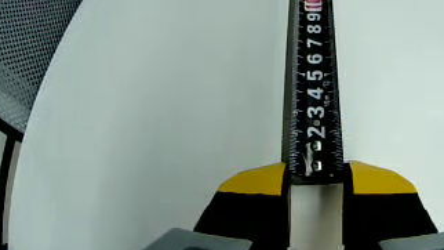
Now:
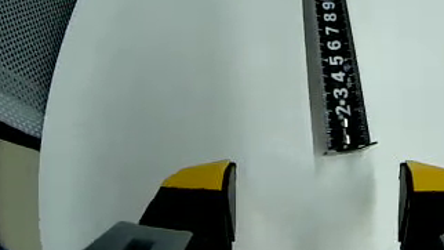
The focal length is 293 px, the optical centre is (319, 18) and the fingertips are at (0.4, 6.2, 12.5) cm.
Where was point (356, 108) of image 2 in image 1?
[332, 130]
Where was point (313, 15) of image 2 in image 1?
[295, 27]
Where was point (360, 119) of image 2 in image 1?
[335, 143]
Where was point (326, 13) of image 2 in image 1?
[310, 24]
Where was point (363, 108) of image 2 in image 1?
[339, 130]
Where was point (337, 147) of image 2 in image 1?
[301, 173]
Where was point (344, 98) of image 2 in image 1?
[319, 118]
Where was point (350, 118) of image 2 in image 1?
[324, 141]
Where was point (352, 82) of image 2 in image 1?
[330, 100]
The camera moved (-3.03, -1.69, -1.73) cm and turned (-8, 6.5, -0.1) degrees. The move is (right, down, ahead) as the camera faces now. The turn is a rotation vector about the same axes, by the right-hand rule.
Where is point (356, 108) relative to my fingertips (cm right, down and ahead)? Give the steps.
In image 1: (332, 130)
Lens distortion: small
Corrected for the turn = (332, 130) rotated by (8, -6.5, 0.1) degrees = (299, 85)
Shift in x = 299 − 356 = -57 px
Pixels from centre = 299 − 319 = -20 px
Depth = (focal length × move right − pixels from centre × move ahead) / shift = (293 × (-3.03) − (-20) × (-1.73)) / (-57) = (-887.79 − 34.6) / (-57) = -922.39 / (-57) = 16.2 cm
Right of the camera ≈ 2.1 cm
Down from the camera ≈ 5.2 cm
Offset = (right, down, depth) − fingertips = (2.1, 5.2, 16.2) − (0.4, 6.2, 12.5) = (1.7, -1.0, 3.7) cm
If I closed now, would that point be between the fingertips? no
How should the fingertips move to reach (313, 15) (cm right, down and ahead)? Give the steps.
In image 1: (295, 27)
Lens distortion: small
Corrected for the turn = (295, 27) rotated by (8, -6.5, 0.1) degrees = (261, -14)
Shift in x = 261 − 313 = -52 px
Pixels from centre = 261 − 319 = -58 px
Depth = (focal length × move right − pixels from centre × move ahead) / shift = (293 × (-3.03) − (-58) × (-1.73)) / (-52) = (-887.79 − 100.34) / (-52) = -988.13 / (-52) = 19.0 cm
Right of the camera = (x − centre x) × depth / focal length = (313 − 319) × 19.0 / 293 = -0.4 cm
Down from the camera = (y − centre y) × depth / focal length = (15 − 18) × 19.0 / 293 = -0.2 cm
Offset = (right, down, depth) − fingertips = (-0.4, -0.2, 19.0) − (0.4, 6.2, 12.5) = (-0.8, -6.4, 6.5) cm
If I closed now, would that point be between the fingertips? no
